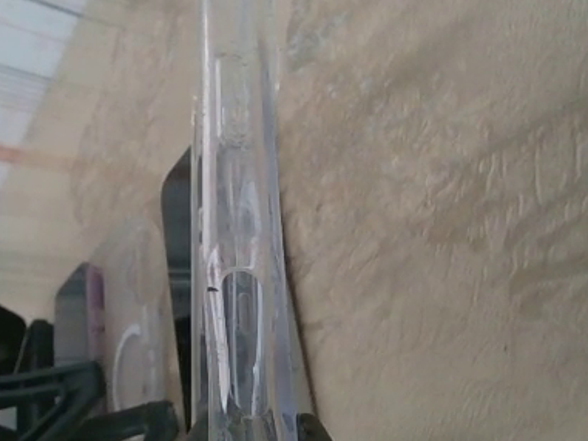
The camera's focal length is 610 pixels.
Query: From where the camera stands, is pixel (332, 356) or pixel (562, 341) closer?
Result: Pixel (562, 341).
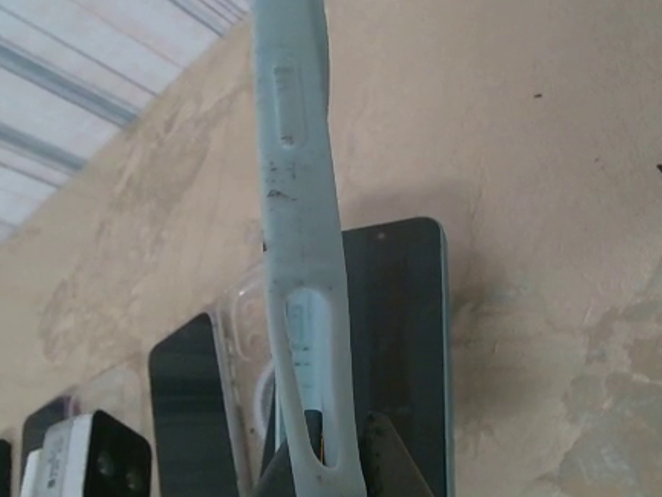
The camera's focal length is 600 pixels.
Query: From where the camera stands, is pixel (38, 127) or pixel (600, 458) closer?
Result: Pixel (600, 458).
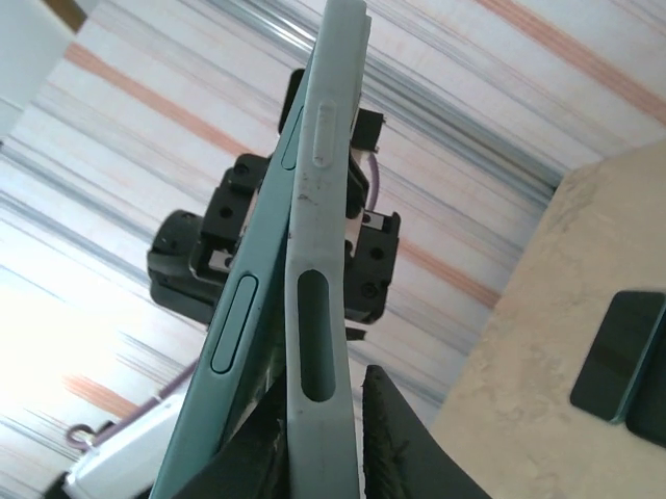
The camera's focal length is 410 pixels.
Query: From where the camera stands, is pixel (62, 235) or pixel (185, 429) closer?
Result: Pixel (185, 429).
